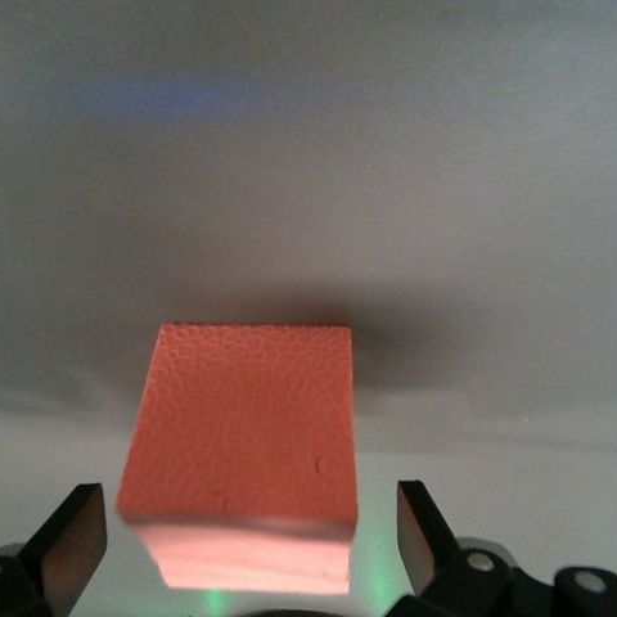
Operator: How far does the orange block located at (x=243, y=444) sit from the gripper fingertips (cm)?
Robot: 4.5 cm
